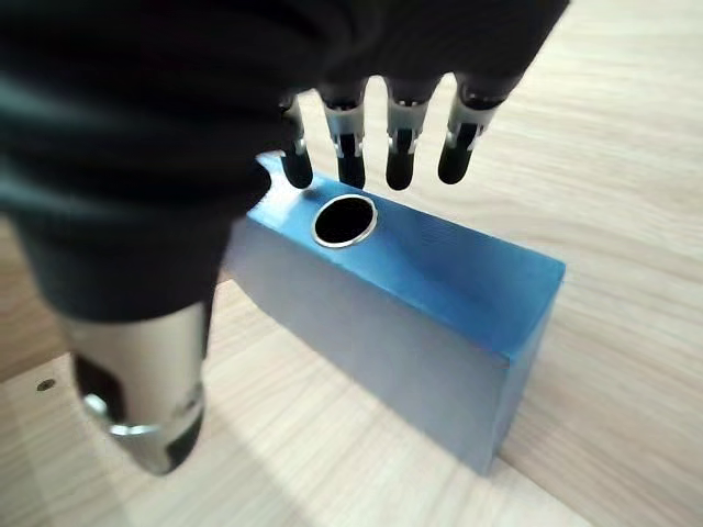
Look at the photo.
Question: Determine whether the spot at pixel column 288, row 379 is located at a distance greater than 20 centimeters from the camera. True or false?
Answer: true

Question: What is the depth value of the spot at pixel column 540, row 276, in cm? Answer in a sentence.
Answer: The range from the camera to the spot at pixel column 540, row 276 is 14.7 centimeters.

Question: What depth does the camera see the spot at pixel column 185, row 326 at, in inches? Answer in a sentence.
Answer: The z-distance from the camera to the spot at pixel column 185, row 326 is 3.3 inches.

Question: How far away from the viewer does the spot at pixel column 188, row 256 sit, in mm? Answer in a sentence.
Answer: Relative to the camera, the spot at pixel column 188, row 256 sits at a depth of 70 millimeters.

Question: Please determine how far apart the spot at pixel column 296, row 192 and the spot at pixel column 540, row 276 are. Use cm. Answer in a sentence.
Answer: The Euclidean distance from the spot at pixel column 296, row 192 to the spot at pixel column 540, row 276 measures 13.5 centimeters.

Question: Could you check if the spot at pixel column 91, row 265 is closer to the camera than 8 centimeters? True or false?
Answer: true

